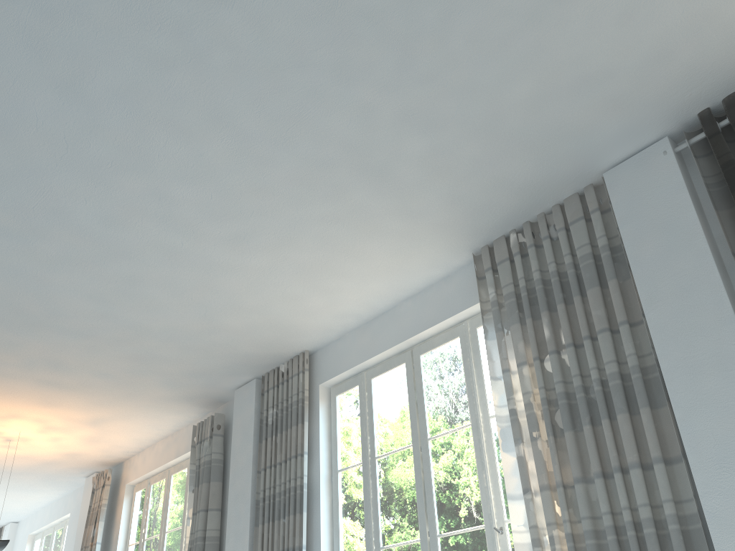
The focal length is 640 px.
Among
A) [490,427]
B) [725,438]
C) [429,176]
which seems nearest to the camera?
[725,438]

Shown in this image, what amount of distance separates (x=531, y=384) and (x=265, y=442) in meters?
2.73

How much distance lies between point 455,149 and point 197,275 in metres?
1.96

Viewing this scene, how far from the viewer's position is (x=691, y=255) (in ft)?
9.72

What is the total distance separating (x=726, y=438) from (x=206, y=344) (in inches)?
149

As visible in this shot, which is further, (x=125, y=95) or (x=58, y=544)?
(x=58, y=544)

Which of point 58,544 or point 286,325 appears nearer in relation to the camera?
point 286,325

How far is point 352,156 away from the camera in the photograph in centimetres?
329

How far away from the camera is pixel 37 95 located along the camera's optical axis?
285 centimetres

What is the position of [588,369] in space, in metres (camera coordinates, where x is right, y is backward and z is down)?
(1.15, -3.30, 0.45)

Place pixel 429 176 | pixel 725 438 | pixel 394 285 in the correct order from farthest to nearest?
pixel 394 285 > pixel 429 176 > pixel 725 438

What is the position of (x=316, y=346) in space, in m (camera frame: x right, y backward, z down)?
(-0.42, -5.30, 0.52)

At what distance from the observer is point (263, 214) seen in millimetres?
3688

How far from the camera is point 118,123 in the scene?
3.02m

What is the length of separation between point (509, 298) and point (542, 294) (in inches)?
9.2

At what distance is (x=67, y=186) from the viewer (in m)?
3.39

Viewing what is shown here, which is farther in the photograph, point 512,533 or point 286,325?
point 286,325

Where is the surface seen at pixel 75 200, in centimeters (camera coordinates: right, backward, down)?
(-161, -350, -46)

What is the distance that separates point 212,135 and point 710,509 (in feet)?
9.05

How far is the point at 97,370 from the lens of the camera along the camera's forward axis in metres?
5.52

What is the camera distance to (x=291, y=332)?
5.05 meters

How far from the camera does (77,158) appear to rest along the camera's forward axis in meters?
3.21

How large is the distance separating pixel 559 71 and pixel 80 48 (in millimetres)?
2067
